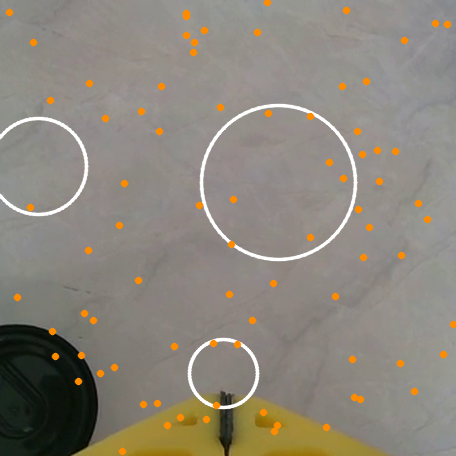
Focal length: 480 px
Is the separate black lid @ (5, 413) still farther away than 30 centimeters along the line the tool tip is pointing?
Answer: no
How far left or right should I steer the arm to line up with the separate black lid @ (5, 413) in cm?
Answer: left: 12.2 centimeters
